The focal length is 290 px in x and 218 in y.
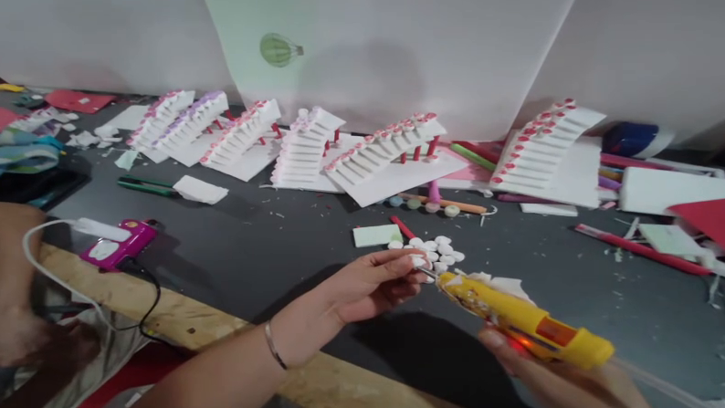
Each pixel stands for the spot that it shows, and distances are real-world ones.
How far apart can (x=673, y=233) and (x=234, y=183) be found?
0.611 metres

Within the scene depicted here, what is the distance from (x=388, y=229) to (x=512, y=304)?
0.216m

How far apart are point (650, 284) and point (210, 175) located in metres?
0.642

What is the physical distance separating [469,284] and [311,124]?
402 millimetres

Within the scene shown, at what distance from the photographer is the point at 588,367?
0.197 m

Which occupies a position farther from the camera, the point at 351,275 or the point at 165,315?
the point at 165,315

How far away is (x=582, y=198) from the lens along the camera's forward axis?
0.448 meters

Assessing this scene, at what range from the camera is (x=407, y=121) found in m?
0.470

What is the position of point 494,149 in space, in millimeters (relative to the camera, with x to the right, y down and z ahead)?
(209, -116, 528)

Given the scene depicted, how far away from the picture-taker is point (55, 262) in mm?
374

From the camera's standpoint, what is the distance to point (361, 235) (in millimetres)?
410

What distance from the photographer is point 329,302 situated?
0.283m

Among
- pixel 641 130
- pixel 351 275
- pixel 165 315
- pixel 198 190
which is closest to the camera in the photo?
pixel 351 275

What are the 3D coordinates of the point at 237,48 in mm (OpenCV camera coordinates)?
(-221, -363, 491)

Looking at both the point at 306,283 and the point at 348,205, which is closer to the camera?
the point at 306,283

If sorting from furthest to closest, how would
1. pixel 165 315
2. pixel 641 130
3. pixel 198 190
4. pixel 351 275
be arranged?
pixel 641 130, pixel 198 190, pixel 165 315, pixel 351 275

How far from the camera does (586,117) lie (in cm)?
46.6

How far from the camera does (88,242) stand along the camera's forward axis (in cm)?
39.8

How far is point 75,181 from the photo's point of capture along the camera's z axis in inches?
19.53

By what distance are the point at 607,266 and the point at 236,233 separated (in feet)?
1.581

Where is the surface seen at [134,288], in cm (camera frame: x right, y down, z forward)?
(-32.0, 15.9, 34.5)

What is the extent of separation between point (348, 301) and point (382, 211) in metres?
0.200

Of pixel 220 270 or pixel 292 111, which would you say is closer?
pixel 220 270
